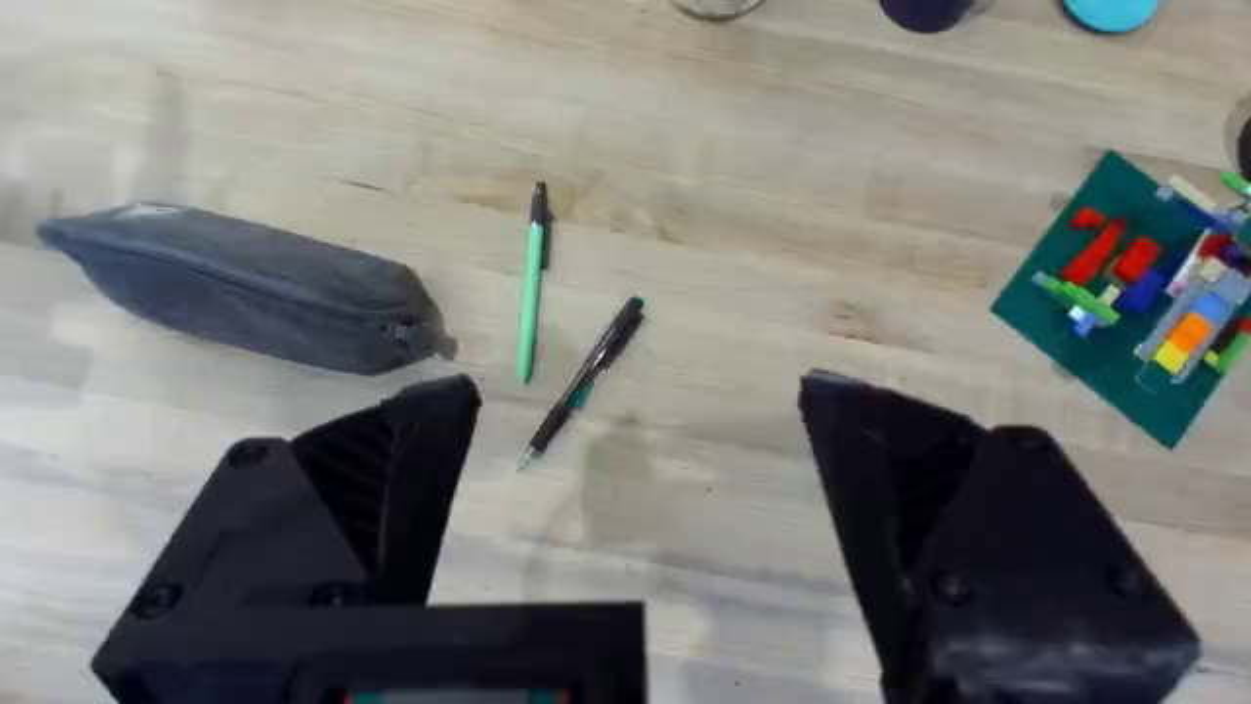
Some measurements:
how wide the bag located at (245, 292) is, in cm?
Close to 8.3 cm.
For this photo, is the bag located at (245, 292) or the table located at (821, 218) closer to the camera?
The bag is in front.
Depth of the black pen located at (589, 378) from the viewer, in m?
I'd estimate 0.502 m.
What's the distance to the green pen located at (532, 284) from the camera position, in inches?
Looks like 20.0 in.
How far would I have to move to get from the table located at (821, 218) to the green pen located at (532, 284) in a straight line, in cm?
Around 21.8 cm.
